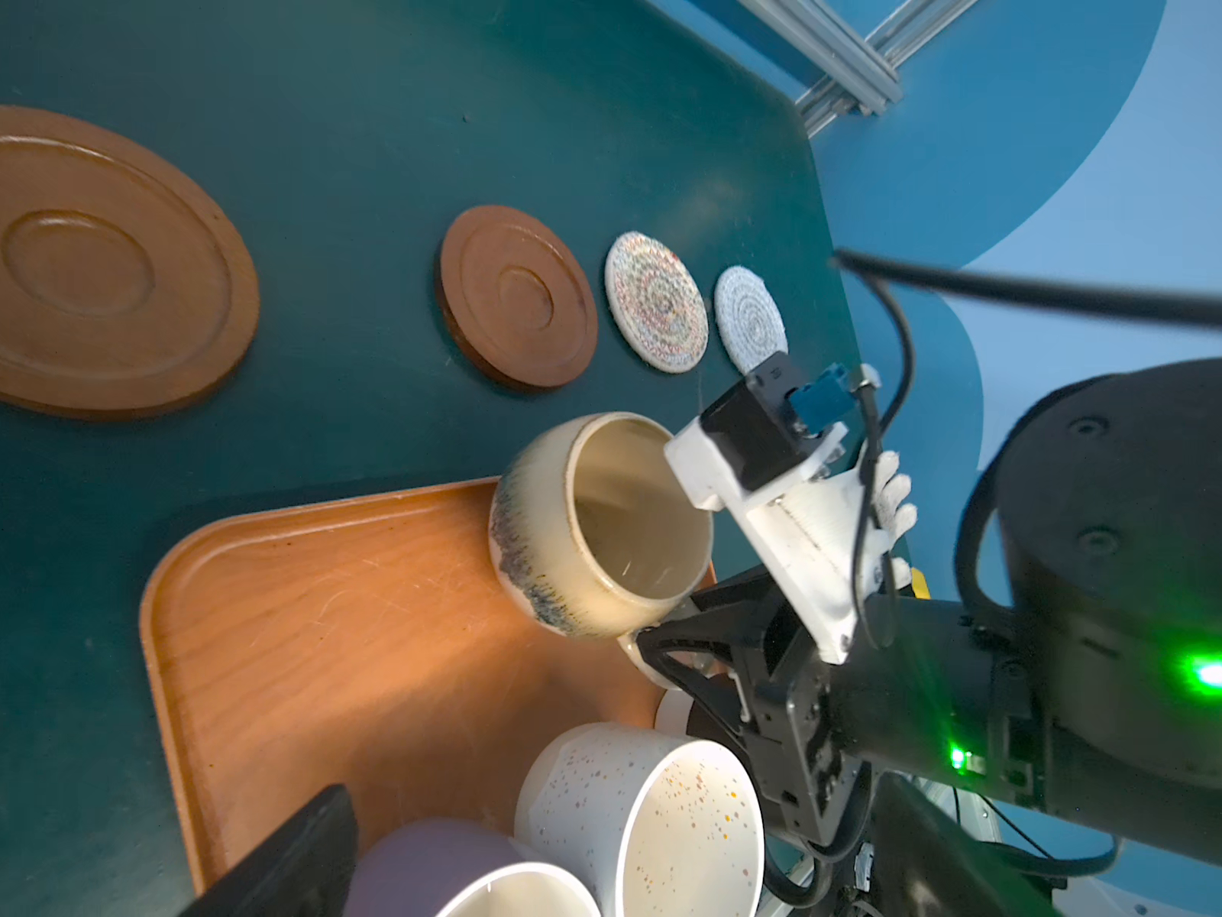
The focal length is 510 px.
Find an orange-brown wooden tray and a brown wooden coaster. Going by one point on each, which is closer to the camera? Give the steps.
Orange-brown wooden tray: at (347, 660), depth ≈ 22.6 cm
Brown wooden coaster: at (72, 281), depth ≈ 18.8 cm
Comparison: 18.8 < 22.6
Closer to the camera: brown wooden coaster
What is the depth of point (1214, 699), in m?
0.086
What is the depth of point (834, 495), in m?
0.177
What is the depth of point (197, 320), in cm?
20.7
